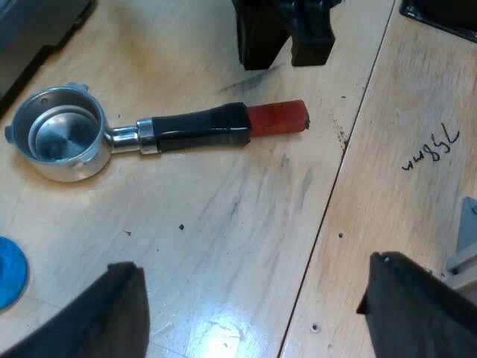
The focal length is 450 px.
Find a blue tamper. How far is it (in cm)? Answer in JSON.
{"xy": [9, 272], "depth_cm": 27.7}
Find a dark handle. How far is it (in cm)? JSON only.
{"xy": [195, 128], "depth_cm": 32.9}
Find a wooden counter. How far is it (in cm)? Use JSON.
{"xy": [246, 224], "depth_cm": 32.7}
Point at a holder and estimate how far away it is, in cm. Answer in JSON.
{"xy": [160, 130], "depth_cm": 32.6}
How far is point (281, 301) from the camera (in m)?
0.305
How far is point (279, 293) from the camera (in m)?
0.308
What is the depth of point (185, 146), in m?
0.337
